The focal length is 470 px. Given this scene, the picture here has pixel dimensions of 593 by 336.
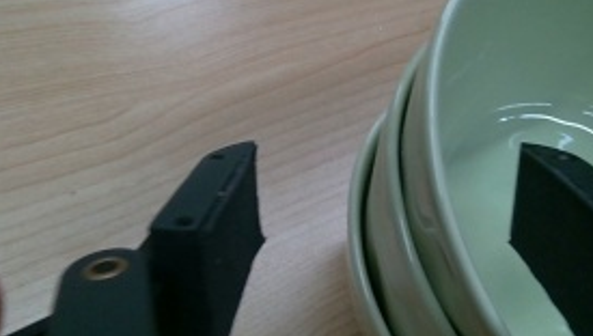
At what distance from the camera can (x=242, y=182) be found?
92mm

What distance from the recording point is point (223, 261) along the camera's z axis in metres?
0.082

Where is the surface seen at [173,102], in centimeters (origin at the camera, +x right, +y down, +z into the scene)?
(-5.2, -2.8, 20.5)

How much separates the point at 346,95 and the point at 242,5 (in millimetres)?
74

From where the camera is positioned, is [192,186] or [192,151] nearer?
[192,186]

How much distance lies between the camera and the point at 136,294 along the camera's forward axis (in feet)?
0.212

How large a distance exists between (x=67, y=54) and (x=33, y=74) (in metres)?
0.016

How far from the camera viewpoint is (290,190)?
0.620 ft

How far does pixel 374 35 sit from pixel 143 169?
0.131 meters

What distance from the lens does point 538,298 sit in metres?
0.158

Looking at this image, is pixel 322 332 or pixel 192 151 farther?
pixel 192 151

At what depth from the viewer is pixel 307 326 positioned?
0.536 feet

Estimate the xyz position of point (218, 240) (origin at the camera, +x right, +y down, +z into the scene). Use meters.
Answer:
(-0.012, 0.012, 0.078)

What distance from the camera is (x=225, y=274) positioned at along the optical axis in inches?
3.26

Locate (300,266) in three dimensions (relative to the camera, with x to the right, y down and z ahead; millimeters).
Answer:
(2, 36, 174)

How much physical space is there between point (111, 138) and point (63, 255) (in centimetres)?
4.8

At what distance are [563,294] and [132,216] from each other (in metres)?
0.145

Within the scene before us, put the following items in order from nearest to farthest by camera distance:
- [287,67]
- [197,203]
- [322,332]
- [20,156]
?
[197,203], [322,332], [20,156], [287,67]

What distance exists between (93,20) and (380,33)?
0.452ft

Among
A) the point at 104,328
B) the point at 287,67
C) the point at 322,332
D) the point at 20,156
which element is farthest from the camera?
the point at 287,67

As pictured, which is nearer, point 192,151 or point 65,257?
point 65,257

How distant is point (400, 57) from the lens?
233mm

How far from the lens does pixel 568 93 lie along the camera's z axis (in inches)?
5.63
